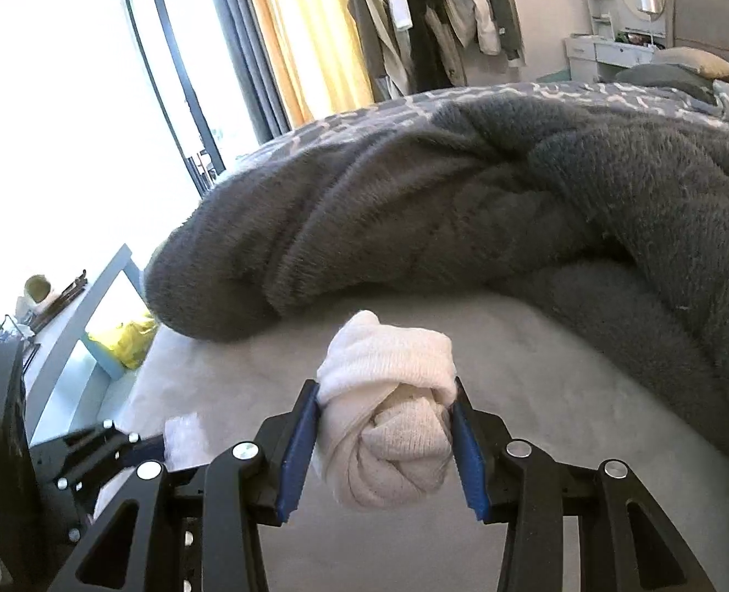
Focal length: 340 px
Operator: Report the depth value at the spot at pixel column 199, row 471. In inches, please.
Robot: 2.8 inches, roughly.
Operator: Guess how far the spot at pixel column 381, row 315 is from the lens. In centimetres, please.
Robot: The spot at pixel column 381, row 315 sits about 31.7 centimetres away.
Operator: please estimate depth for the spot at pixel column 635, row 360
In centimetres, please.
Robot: Around 18.3 centimetres.
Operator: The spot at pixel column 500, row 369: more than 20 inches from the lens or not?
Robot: no
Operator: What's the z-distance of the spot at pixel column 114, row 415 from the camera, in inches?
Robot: About 36.0 inches from the camera.
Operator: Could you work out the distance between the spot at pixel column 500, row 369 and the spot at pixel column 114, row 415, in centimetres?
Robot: They're about 127.1 centimetres apart.
